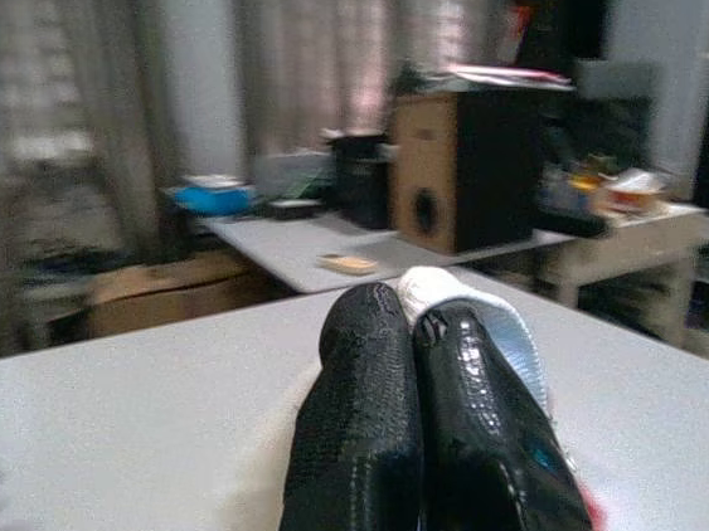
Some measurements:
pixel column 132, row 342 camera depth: 80.6 cm
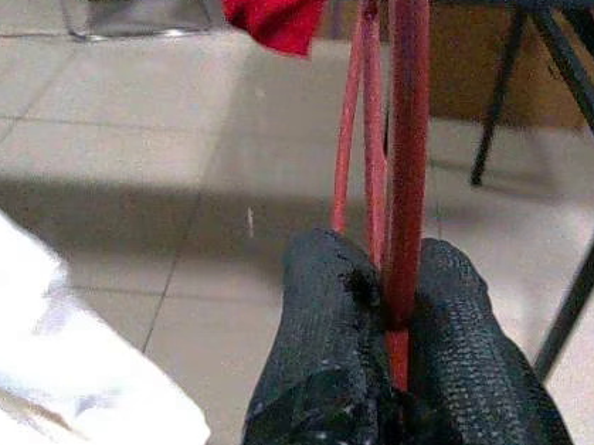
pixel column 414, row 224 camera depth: 6.9 cm
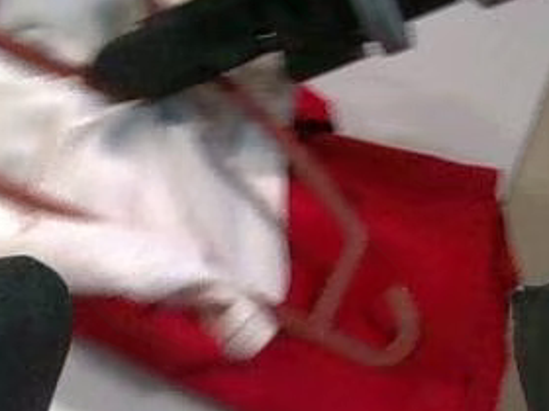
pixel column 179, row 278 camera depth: 25.6 cm
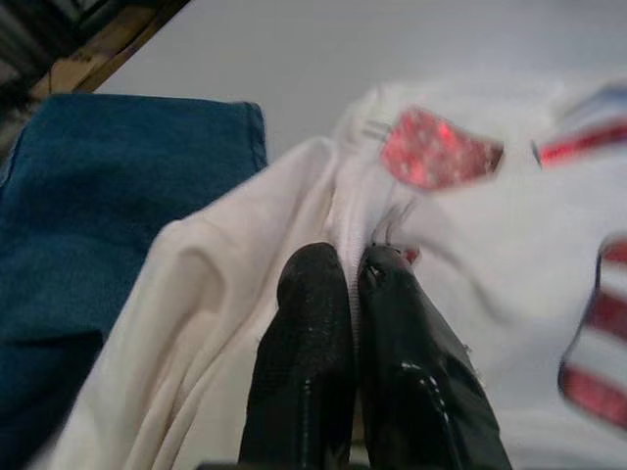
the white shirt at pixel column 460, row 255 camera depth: 12.3 cm
